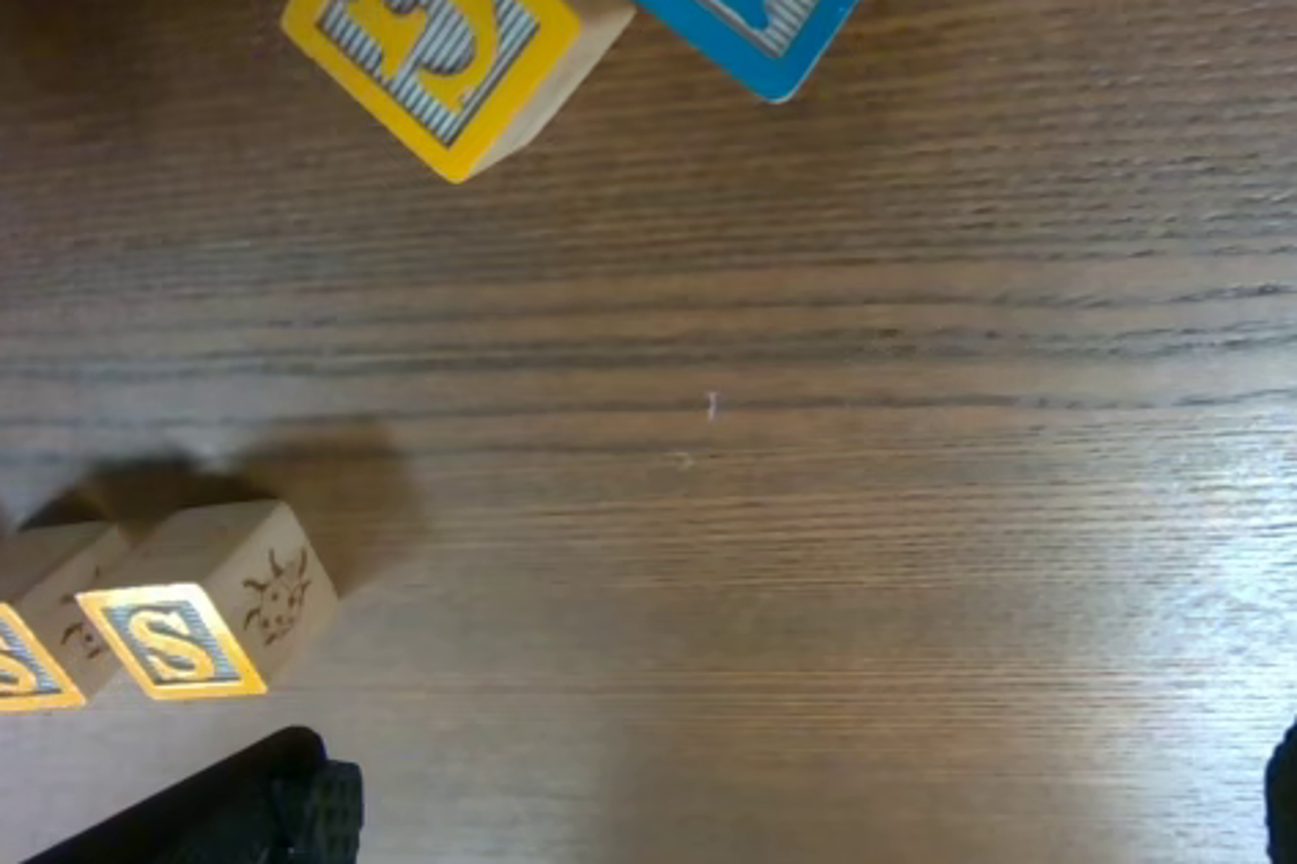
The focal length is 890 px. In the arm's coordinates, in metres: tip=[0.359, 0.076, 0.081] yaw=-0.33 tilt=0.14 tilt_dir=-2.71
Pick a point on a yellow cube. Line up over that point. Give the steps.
Yellow cube: at (462, 50)
Where the gripper would land: (817, 405)
Offset right in the picture: about -0.047 m
Offset up in the picture: about 0.066 m
Picture right, in the arm's axes = (cos(yaw), sin(yaw)) = (cos(-0.33), sin(-0.33)) = (0.946, -0.324)
Picture up, in the arm's axes = (-sin(yaw), cos(yaw)) = (0.324, 0.946)
Move = offset right * picture right + offset up * picture up = -0.047 * (0.946, -0.324) + 0.066 * (0.324, 0.946) = (-0.023, 0.078) m
Goal = tip + move = (0.359, 0.076) + (-0.023, 0.078) = (0.336, 0.154) m
Distance to move = sqrt((-0.023)^2 + 0.078^2) = 0.081 m
Lined up before the move (within 0.02 m)? 0.081 >= 0.02, so no
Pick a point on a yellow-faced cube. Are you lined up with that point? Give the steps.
Yellow-faced cube: at (217, 599)
Where the gripper would land: (817, 405)
Offset right in the picture: about -0.118 m
Offset up in the picture: about -0.035 m
Picture right, in the arm's axes = (cos(yaw), sin(yaw)) = (cos(-0.33), sin(-0.33)) = (0.946, -0.324)
Picture up, in the arm's axes = (-sin(yaw), cos(yaw)) = (0.324, 0.946)
Move = offset right * picture right + offset up * picture up = -0.118 * (0.946, -0.324) + (-0.035) * (0.324, 0.946) = (-0.123, 0.005) m
Goal = tip + move = (0.359, 0.076) + (-0.123, 0.005) = (0.236, 0.081) m
Distance to move = sqrt((-0.123)^2 + 0.005^2) = 0.123 m
Lined up (within 0.02 m)? 0.123 >= 0.02, so no
